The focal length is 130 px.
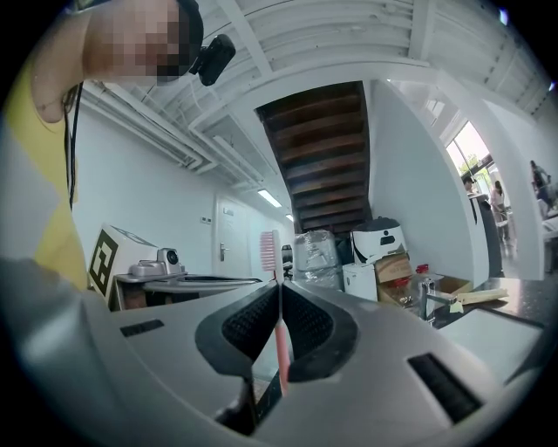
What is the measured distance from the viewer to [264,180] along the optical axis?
2981 mm

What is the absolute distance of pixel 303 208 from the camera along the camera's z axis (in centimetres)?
241.3

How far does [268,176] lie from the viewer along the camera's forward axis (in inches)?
112.32

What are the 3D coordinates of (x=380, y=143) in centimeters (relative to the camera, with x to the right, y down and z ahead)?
(124.2, -95.7, 127.0)

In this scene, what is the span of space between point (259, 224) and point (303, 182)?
2.02m

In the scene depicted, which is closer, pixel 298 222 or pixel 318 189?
pixel 318 189

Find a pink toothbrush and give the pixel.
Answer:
(268, 249)

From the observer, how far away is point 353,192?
1.98 meters

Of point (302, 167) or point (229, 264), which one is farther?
point (229, 264)

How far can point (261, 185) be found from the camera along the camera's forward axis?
111.73 inches

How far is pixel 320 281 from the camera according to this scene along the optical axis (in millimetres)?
1340

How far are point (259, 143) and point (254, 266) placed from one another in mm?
2639

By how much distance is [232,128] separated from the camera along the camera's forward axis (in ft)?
5.22

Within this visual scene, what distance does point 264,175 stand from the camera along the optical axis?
109.51 inches

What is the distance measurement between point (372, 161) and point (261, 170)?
2.02m

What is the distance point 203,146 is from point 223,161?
1.443ft

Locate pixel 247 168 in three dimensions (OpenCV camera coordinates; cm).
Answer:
(-63.6, -97.4, 235.5)

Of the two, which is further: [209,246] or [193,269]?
[209,246]
